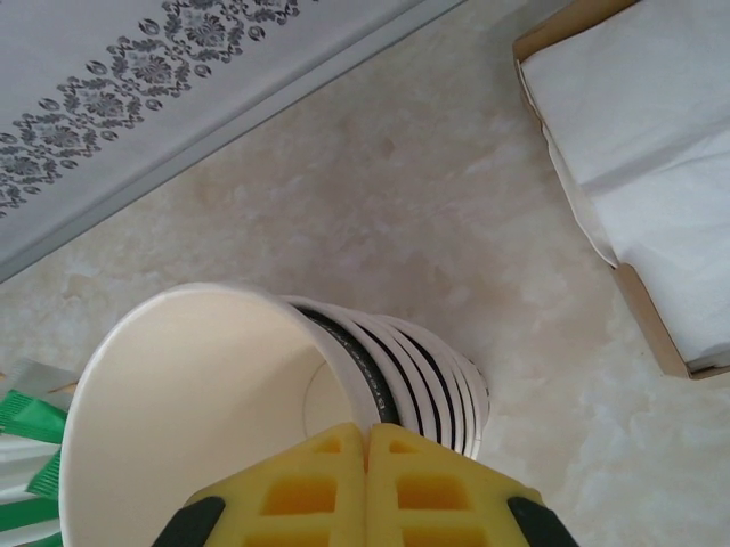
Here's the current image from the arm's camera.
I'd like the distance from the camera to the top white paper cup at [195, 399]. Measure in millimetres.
145 mm
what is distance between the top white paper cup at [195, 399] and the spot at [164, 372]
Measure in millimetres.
17 mm
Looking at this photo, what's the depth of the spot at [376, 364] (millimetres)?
125 mm
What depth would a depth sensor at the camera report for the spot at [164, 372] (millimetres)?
132 mm
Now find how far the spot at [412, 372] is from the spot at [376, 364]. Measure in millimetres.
23 mm
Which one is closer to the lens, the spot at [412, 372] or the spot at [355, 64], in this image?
the spot at [412, 372]
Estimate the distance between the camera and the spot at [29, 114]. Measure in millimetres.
381 mm
